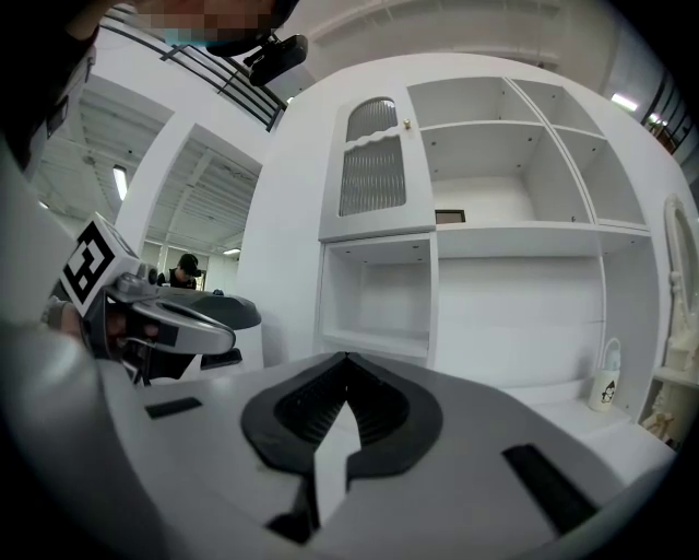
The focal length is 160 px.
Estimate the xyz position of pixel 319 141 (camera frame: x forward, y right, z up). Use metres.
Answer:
(0.975, -0.216, 0.944)

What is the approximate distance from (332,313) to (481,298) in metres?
0.47

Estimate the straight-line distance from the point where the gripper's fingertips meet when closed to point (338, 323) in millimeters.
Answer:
385

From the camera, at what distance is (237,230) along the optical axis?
3.52 meters

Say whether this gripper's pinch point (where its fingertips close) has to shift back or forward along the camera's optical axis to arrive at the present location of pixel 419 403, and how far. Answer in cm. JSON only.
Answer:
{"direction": "back", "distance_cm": 6.2}

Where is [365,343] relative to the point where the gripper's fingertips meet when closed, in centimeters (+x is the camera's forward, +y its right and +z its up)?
(25.1, 4.2, -10.4)

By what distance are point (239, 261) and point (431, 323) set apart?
1443 millimetres

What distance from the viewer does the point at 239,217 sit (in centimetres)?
289.3

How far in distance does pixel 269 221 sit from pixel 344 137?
0.84 metres

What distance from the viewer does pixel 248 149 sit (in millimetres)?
1211

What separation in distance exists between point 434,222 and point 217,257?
6.53 m

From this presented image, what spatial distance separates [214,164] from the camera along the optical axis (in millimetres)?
1471

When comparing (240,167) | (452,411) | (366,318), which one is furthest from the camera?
(240,167)

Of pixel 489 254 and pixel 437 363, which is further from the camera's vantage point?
pixel 437 363

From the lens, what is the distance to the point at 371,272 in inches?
25.21

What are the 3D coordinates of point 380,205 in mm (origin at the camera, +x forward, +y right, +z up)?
(372, 73, 166)

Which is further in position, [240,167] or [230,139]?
[240,167]

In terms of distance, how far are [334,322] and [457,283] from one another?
415mm

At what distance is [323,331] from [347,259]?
0.785 ft

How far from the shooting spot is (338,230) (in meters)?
0.41

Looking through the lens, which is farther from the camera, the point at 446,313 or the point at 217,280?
the point at 217,280

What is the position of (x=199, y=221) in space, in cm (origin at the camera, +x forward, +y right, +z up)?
(288.4, -342.4, 121.4)

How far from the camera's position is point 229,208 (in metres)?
2.55

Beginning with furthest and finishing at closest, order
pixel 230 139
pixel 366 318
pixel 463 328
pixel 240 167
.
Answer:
pixel 240 167
pixel 230 139
pixel 366 318
pixel 463 328

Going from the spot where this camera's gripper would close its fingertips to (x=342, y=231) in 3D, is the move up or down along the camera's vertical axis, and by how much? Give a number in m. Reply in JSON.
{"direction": "up", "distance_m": 0.163}

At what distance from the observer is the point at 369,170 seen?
1.329ft

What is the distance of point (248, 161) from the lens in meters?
1.30
